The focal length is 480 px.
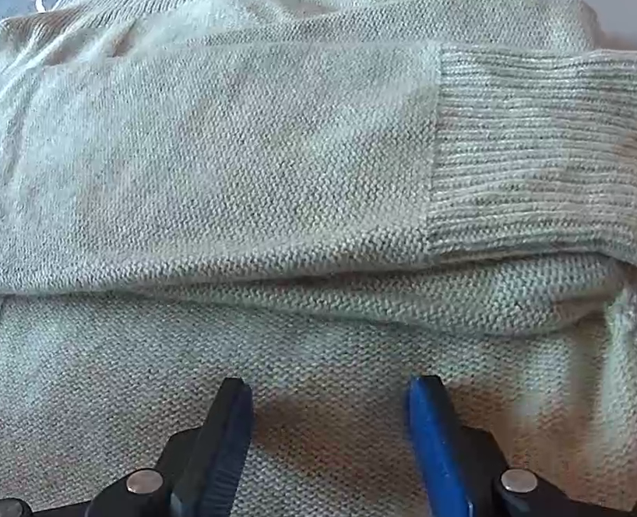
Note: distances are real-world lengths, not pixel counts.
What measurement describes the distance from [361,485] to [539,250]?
0.074 meters

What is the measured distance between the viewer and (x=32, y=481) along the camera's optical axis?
0.130 meters

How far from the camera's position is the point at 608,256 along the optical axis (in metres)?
0.107

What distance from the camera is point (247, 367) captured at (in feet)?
0.439

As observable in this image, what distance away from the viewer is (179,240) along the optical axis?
0.141 m

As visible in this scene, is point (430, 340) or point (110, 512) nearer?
point (110, 512)

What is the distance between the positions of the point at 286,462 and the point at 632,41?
23.8 centimetres

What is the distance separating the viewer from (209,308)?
145 millimetres

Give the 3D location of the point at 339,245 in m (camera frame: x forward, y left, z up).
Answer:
(0.124, -0.005, 0.003)

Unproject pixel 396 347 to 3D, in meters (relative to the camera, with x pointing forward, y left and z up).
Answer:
(0.127, -0.021, -0.024)

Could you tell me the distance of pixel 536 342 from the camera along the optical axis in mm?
117

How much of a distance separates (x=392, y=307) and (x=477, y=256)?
2.5 centimetres

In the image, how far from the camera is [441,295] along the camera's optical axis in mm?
119

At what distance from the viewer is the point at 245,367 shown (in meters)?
0.134

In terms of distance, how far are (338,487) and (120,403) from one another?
0.073m

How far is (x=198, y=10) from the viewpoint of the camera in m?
0.229

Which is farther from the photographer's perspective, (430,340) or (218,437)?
(430,340)

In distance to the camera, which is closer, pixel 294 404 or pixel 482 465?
pixel 482 465

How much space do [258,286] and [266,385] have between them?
0.028 meters

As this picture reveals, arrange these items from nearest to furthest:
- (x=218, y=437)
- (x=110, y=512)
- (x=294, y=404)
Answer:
(x=110, y=512), (x=218, y=437), (x=294, y=404)

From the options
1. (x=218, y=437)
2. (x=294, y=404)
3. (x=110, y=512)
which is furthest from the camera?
(x=294, y=404)

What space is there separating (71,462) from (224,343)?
0.220 ft

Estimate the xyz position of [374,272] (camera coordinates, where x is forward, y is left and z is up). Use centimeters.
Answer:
(12.5, -1.5, -0.4)
